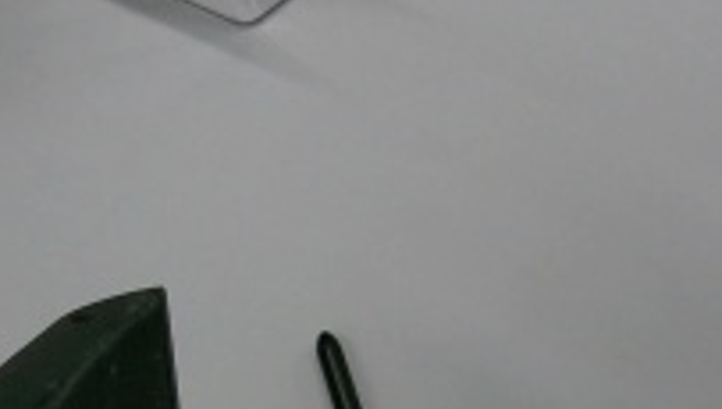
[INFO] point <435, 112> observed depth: 0.287 meters
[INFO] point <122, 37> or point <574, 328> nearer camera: Point <574, 328>
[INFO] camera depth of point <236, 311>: 0.237 meters
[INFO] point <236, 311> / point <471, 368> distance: 0.073 meters
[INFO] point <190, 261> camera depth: 0.251 meters
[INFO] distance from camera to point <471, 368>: 0.215 meters
